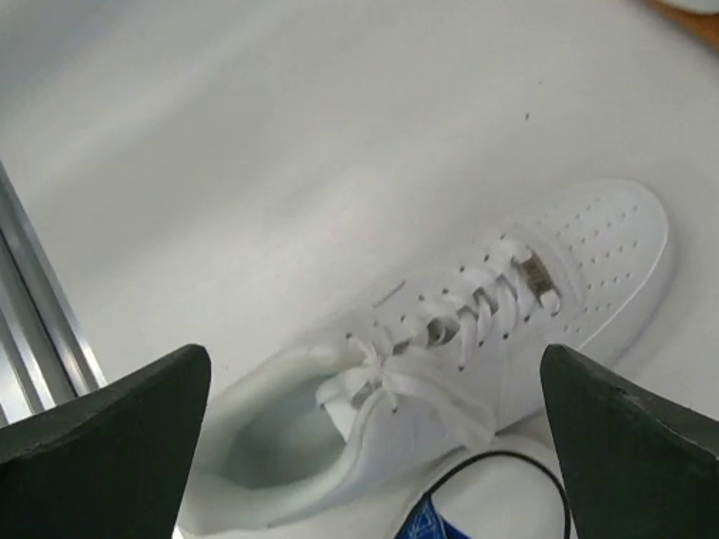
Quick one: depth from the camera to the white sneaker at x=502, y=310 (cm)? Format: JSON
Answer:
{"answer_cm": 25.2}
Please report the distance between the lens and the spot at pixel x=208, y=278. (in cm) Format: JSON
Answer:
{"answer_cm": 38.8}
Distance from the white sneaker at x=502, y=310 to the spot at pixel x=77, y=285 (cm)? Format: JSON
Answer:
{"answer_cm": 31.9}
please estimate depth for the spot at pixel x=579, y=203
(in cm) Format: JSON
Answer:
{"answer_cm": 27.5}
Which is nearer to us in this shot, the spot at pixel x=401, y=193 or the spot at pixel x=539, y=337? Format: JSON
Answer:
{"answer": "spot at pixel x=539, y=337"}
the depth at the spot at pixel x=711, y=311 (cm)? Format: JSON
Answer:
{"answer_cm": 29.5}
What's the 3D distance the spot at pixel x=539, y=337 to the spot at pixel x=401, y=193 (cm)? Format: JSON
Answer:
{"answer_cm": 14.3}
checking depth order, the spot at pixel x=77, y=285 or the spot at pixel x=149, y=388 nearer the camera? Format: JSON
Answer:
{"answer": "spot at pixel x=149, y=388"}
